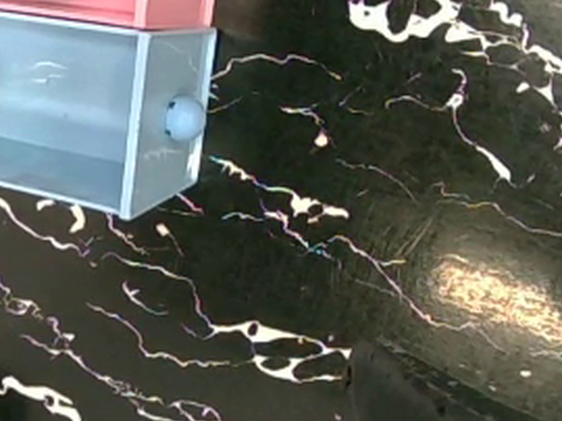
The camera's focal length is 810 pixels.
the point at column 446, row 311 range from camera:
37 cm
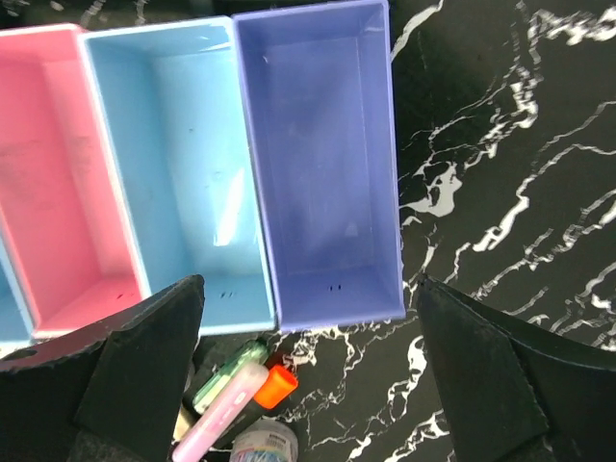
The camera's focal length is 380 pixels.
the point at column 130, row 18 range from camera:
24 cm
